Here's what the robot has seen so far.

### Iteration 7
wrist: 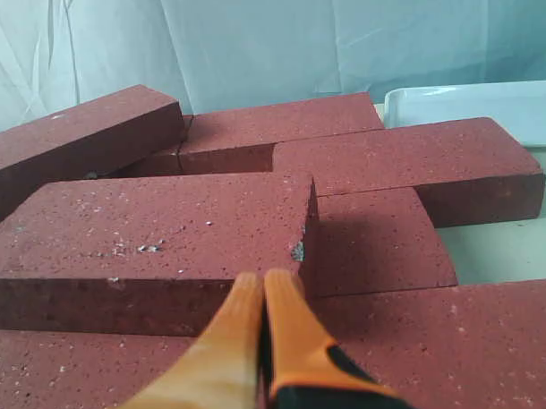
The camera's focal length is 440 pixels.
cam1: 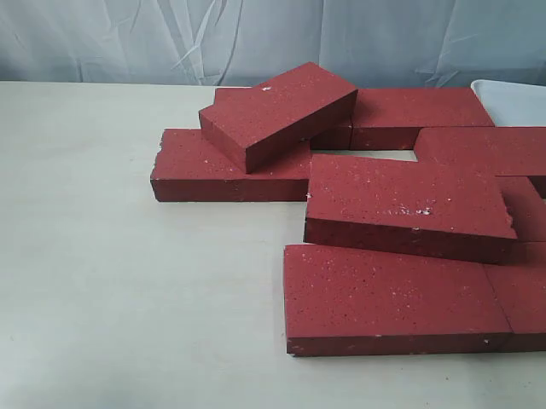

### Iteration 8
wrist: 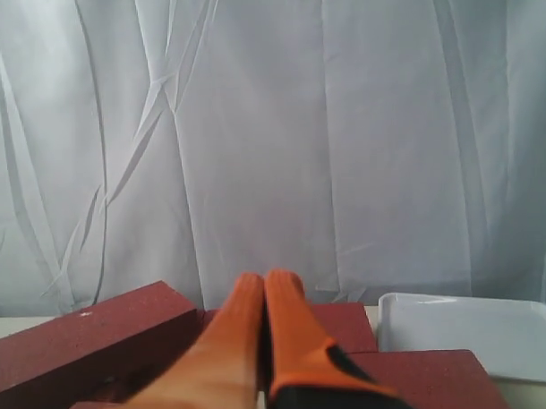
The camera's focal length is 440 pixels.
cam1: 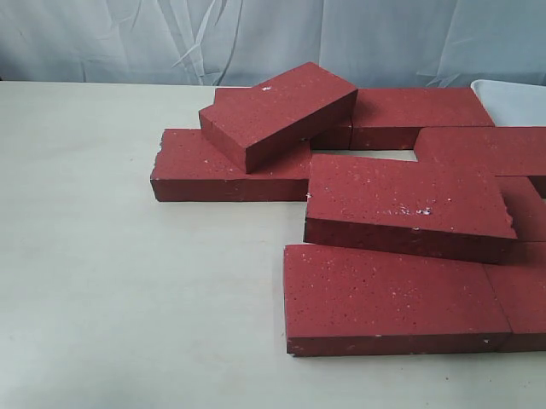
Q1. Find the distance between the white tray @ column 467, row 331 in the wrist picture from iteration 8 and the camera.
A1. Maybe 26.2 inches.

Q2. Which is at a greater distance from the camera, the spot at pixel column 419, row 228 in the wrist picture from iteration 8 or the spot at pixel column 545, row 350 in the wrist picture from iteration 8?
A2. Probably the spot at pixel column 419, row 228 in the wrist picture from iteration 8.

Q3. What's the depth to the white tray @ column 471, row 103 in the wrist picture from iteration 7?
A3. 24.3 inches or so.

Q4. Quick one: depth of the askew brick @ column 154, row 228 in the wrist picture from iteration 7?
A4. I'd estimate 11.9 inches.

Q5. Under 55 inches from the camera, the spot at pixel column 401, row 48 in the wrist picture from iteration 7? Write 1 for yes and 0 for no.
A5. 1

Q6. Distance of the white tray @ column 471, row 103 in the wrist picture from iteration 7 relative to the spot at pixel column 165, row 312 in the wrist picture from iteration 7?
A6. About 20.7 inches.

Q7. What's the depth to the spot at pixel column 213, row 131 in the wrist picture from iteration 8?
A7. The camera is 28.2 inches from the spot at pixel column 213, row 131 in the wrist picture from iteration 8.

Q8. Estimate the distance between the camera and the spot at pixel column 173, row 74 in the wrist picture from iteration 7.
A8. Roughly 27.1 inches from the viewpoint.

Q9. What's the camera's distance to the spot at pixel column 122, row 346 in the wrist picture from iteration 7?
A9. Close to 11.2 inches.

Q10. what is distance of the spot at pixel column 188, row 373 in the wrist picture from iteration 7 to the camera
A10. Somewhere near 2.8 inches.

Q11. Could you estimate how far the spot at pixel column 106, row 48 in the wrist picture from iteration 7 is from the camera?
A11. Roughly 26.6 inches from the viewpoint.

